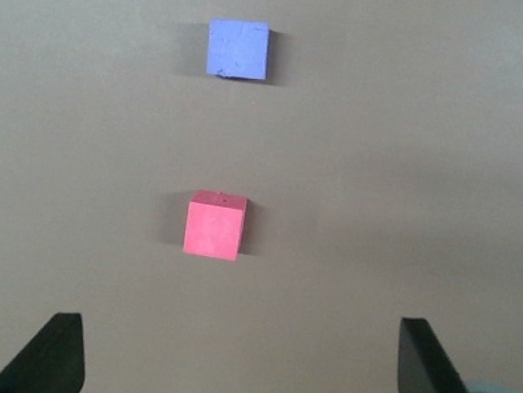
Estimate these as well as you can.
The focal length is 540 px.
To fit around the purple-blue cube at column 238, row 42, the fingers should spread 2.5 inches.
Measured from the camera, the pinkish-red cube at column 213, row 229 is 23.2 inches away.
